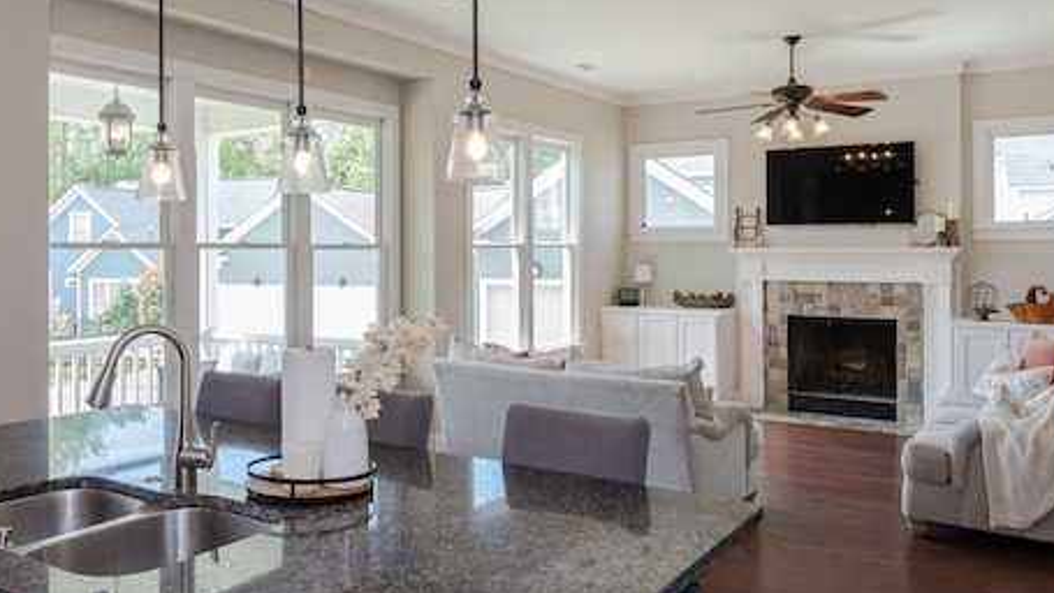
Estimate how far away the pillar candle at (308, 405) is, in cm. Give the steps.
Endpoints: (309, 347), (309, 442)
True size ≈ 22.2 cm
Size in the image = 442 - 347 = 95 px
Focal length ≈ 910 px
Depth = focal length * true size / size in the image = 910 * 22.2 / 95 = 212.7 cm
